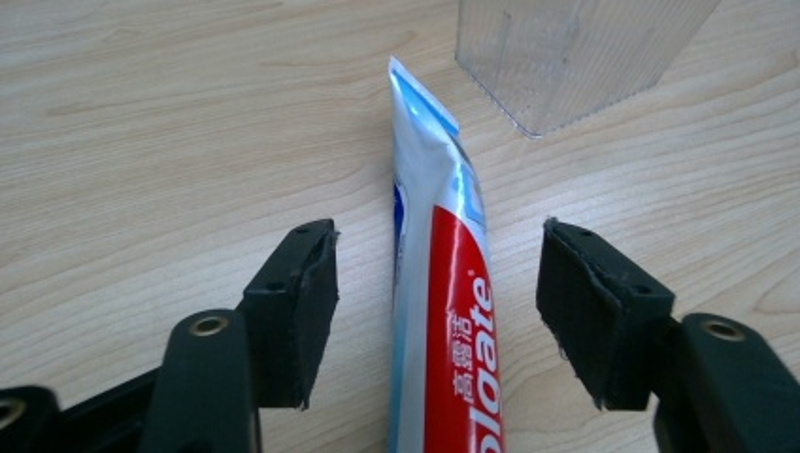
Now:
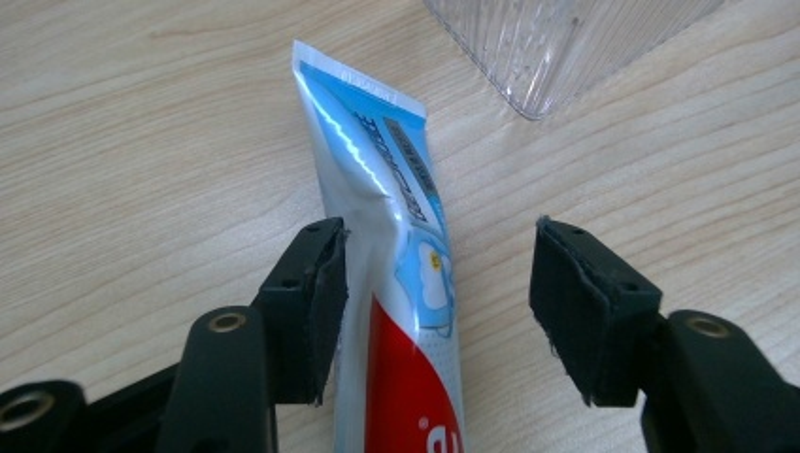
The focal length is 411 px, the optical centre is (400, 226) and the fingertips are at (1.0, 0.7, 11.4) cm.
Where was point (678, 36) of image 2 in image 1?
[629, 98]
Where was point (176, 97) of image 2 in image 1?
[277, 102]
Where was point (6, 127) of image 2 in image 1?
[147, 110]
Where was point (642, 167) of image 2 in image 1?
[608, 173]
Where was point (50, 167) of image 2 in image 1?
[177, 137]
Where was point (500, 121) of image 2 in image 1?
[509, 138]
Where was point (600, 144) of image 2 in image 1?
[579, 157]
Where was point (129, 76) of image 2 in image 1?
[243, 86]
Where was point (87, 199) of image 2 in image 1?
[205, 160]
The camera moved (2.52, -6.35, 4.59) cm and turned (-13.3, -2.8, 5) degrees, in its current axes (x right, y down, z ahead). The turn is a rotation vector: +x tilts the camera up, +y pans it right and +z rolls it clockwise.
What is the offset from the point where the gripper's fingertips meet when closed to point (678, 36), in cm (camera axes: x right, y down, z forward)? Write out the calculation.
Match in image 1: (629, 98)
Lens distortion: small
Without the rotation = (629, 98) rotated by (13.3, 2.8, -5) degrees = (667, -48)
Disparity in y = -48 − 36 = -84 px
Pixels from centre = -48 − 226 = -274 px
Depth = (focal length × move down − pixels from centre × move ahead) / disparity = (411 × (-6.35) − (-274) × 4.59) / (-84) = (-2609.85 − (-1257.66)) / (-84) = -1352.19 / (-84) = 16.1 cm
Right of the camera = (x − centre x) × depth / focal length = (678 − 400) × 16.1 / 411 = 10.9 cm
Down from the camera = (y − centre y) × depth / focal length = (36 − 226) × 16.1 / 411 = -7.4 cm
From the fingertips = (right, down, depth) − fingertips = (10.9, -7.4, 16.1) − (1.0, 0.7, 11.4) = (9.9, -8.1, 4.7) cm
Between the fingers? no
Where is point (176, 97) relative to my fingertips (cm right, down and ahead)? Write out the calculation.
Match in image 1: (277, 102)
Lens distortion: small
Without the rotation = (277, 102) rotated by (13.3, 2.8, -5) degrees = (272, 3)
Disparity in x = 272 − 176 = 96 px
Pixels from centre = 272 − 400 = -128 px
Depth = (focal length × move right − pixels from centre × move ahead) / disparity = (411 × 2.52 − (-128) × 4.59) / 96 = (1035.72 − (-587.52)) / 96 = 1623.24 / 96 = 16.9 cm
Right of the camera = (x − centre x) × depth / focal length = (176 − 400) × 16.9 / 411 = -9.2 cm
Down from the camera = (y − centre y) × depth / focal length = (97 − 226) × 16.9 / 411 = -5.3 cm
From the fingertips = (right, down, depth) − fingertips = (-9.2, -5.3, 16.9) − (1.0, 0.7, 11.4) = (-10.2, -6.0, 5.5) cm
Between the fingers? no
